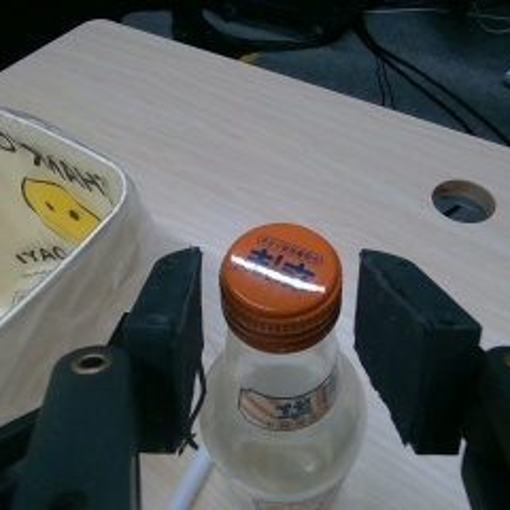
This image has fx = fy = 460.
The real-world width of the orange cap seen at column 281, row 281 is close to 2 centimeters.
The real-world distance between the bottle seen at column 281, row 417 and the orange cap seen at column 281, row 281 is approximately 5 centimeters.
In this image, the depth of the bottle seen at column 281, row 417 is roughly 12 centimeters.
